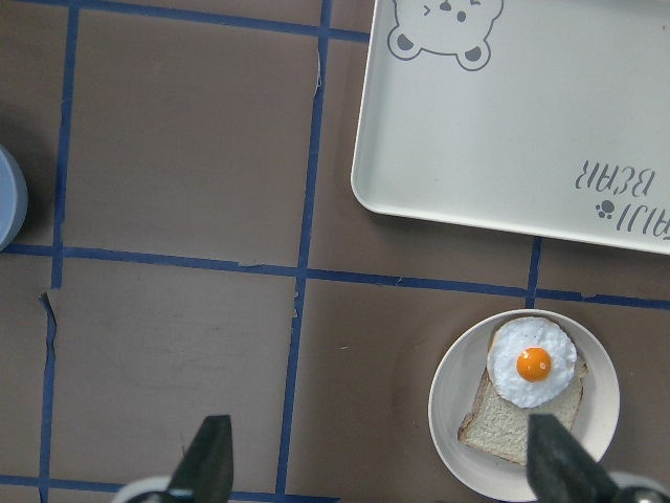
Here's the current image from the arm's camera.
- If the bread at (x=494, y=429) gets towed away from the middle of the image, which side goes last, right or left?
- left
- Which side should I shove the bread at (x=494, y=429) from, right or left, so it slides out of the frame across the more distant side edge?
- right
